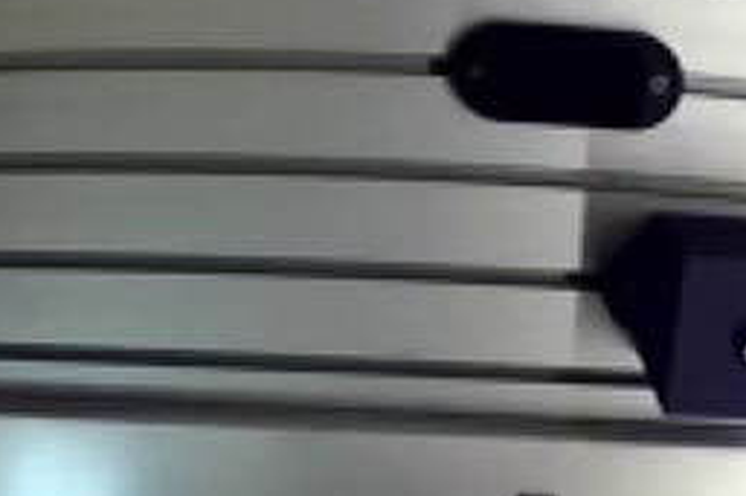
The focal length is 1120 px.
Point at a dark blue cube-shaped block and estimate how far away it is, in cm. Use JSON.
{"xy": [718, 285], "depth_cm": 46.0}
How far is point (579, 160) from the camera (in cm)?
50.8
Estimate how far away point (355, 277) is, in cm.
53.3
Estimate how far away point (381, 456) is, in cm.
56.1
